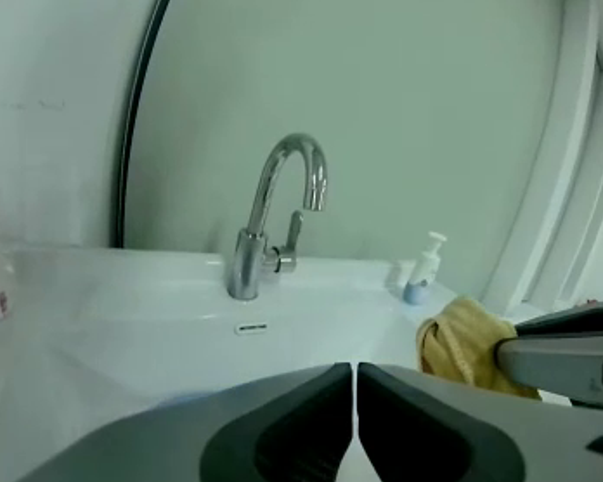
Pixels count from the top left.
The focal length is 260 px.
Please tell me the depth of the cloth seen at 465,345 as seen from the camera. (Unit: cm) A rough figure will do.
14 cm
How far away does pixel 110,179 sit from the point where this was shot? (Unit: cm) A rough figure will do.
46 cm
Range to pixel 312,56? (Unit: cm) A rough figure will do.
50 cm
